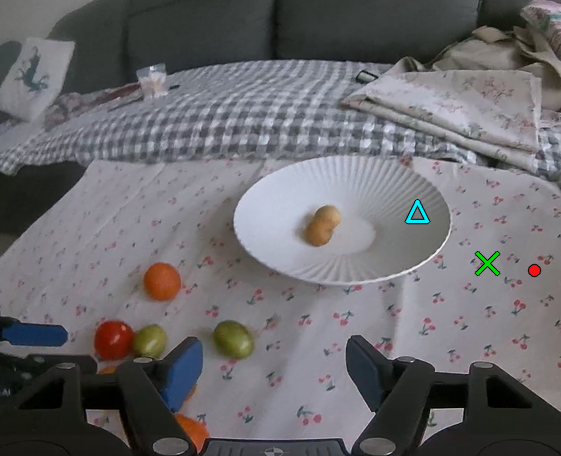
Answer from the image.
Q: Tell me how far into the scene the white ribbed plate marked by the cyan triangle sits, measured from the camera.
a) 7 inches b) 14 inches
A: b)
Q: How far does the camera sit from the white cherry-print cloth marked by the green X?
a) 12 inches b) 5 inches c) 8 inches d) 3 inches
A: a)
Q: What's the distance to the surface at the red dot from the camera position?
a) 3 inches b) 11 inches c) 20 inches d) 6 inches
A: b)
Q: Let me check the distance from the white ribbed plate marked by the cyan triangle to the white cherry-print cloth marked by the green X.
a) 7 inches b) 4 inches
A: b)
